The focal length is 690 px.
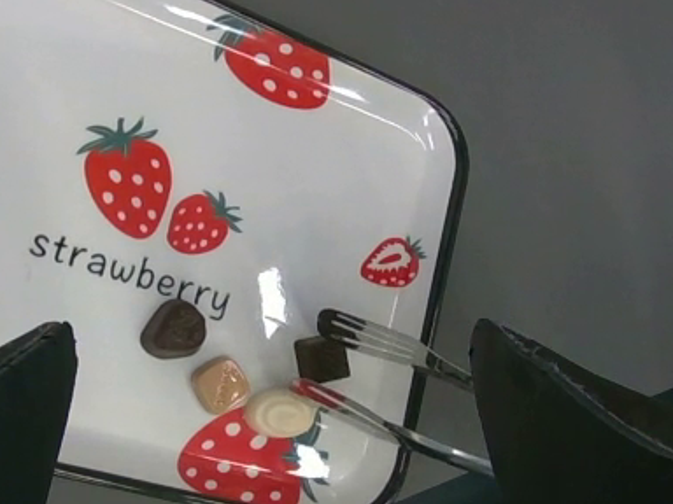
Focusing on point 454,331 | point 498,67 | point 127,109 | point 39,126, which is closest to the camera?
point 39,126

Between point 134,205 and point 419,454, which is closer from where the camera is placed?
point 134,205

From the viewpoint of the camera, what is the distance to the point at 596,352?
19.24 inches

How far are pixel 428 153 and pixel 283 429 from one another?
194 mm

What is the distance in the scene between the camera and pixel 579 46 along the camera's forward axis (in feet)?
1.698

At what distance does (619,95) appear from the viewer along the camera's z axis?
53.0 centimetres

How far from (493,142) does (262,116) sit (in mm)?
166

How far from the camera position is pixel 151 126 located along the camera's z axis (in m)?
0.364

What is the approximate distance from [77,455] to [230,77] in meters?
0.220

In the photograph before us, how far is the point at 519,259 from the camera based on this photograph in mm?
468

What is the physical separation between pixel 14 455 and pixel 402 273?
32.6cm

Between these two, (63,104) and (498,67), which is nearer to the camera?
(63,104)

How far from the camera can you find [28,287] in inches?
12.83

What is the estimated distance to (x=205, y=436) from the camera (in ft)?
1.169

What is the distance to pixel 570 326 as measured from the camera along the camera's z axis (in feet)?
1.577

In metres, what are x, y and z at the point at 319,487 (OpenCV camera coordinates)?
(-0.010, 0.131, 0.380)

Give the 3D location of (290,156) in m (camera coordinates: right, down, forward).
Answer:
(-0.028, -0.056, 0.399)

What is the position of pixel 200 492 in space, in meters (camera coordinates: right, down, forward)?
(-0.069, 0.122, 0.341)

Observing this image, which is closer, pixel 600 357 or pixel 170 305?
pixel 170 305

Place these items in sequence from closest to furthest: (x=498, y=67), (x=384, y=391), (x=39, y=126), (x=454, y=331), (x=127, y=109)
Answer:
1. (x=39, y=126)
2. (x=127, y=109)
3. (x=384, y=391)
4. (x=454, y=331)
5. (x=498, y=67)

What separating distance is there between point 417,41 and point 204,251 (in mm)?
203

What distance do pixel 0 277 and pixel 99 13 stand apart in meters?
0.151

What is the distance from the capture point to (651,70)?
54.8cm
